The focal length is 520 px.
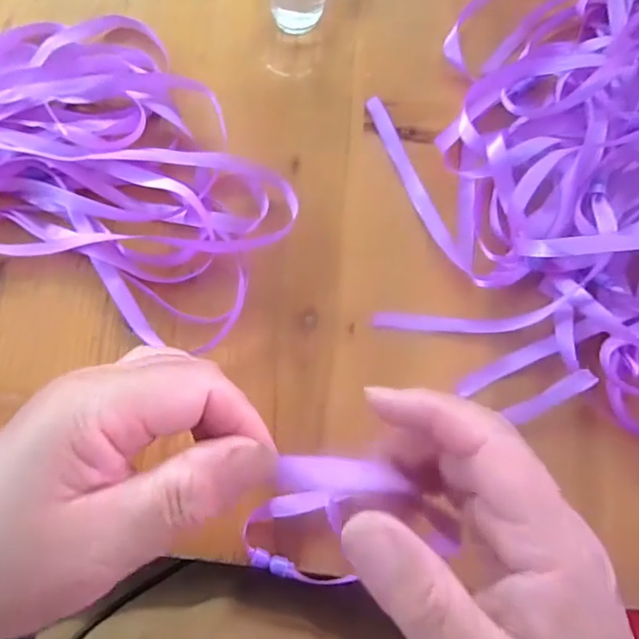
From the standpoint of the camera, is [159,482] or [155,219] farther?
[155,219]

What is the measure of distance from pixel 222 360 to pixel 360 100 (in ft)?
0.638

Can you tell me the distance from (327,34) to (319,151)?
0.299ft

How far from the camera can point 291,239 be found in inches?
12.41

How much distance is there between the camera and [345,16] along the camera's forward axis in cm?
34.8

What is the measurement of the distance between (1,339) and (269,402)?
0.534 ft

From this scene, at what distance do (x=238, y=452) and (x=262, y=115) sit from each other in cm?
24.6

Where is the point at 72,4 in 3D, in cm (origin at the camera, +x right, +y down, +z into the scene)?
(-17.8, -22.7, 32.5)

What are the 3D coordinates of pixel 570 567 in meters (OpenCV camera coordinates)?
(0.068, 0.068, 0.168)

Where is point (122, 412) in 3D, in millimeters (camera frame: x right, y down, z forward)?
(-59, 27, 150)

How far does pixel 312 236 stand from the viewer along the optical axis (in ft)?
1.046

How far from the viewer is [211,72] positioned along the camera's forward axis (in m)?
0.330

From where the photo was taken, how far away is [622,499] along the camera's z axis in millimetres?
316

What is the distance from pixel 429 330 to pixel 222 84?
0.687 ft

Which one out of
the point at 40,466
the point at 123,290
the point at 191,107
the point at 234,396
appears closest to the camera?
the point at 40,466

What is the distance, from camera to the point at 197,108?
325 millimetres

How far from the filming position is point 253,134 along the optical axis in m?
0.328

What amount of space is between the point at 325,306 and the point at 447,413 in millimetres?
146

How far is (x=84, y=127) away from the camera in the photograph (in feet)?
0.958

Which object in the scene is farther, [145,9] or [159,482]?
[145,9]

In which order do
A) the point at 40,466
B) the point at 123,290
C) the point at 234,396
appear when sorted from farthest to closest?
the point at 123,290, the point at 234,396, the point at 40,466

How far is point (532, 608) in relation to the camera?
0.553 ft
